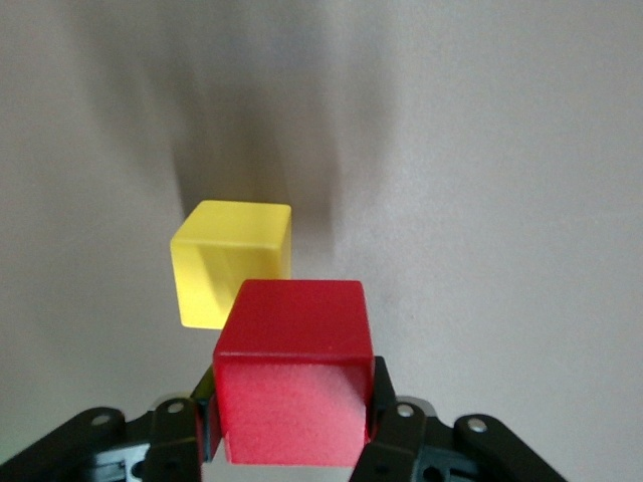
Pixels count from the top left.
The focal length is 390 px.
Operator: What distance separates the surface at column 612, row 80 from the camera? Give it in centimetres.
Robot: 18.2 cm
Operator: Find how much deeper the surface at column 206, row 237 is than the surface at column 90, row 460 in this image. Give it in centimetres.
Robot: 7.0 cm
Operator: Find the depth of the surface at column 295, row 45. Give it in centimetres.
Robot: 17.9 cm
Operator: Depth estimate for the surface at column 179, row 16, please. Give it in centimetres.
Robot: 17.4 cm
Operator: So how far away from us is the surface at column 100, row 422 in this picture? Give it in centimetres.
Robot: 10.6 cm
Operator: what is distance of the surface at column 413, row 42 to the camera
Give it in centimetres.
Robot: 17.7 cm
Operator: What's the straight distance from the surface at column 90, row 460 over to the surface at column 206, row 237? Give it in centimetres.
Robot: 9.2 cm
